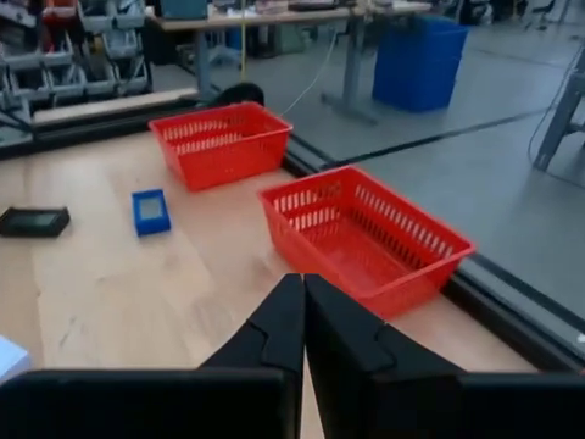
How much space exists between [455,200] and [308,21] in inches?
48.08

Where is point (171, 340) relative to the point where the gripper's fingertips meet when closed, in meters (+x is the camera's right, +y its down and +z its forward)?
(-0.093, 0.071, 0.178)

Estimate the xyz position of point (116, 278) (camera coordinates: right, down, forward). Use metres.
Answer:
(-0.155, 0.052, 0.337)

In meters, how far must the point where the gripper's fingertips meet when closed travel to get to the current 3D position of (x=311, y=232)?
0.286

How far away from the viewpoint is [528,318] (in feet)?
0.981

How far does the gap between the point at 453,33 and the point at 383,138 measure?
0.908 metres

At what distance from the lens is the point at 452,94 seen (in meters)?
3.332

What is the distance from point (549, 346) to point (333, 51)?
4136 mm

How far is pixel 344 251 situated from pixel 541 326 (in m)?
0.161

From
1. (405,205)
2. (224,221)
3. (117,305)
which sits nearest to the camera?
(117,305)

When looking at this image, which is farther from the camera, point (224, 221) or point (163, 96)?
point (163, 96)

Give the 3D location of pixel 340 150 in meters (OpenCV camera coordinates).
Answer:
(0.281, -0.411, 2.394)

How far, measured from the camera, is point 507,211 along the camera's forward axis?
1.883m

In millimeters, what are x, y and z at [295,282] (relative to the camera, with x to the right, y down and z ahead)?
(1, 15, 98)

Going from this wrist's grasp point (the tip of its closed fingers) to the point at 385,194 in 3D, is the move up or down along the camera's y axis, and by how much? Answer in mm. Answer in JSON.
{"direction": "up", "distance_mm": 42}

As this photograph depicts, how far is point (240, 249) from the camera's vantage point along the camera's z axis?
1.244ft

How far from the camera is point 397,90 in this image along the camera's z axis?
2997 millimetres

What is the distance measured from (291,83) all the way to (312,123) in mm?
928

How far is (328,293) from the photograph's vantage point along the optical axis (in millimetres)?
91

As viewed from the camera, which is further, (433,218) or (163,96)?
(163,96)

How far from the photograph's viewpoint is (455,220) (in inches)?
71.32

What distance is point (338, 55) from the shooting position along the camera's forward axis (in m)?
3.992

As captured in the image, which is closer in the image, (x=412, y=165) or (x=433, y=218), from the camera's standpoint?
(x=433, y=218)

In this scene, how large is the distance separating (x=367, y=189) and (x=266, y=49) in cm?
379.3

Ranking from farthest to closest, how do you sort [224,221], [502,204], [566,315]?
[502,204], [566,315], [224,221]

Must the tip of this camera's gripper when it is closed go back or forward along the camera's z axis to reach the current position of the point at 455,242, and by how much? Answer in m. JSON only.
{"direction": "forward", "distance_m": 0.206}

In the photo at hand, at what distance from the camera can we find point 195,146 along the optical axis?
53.1 cm
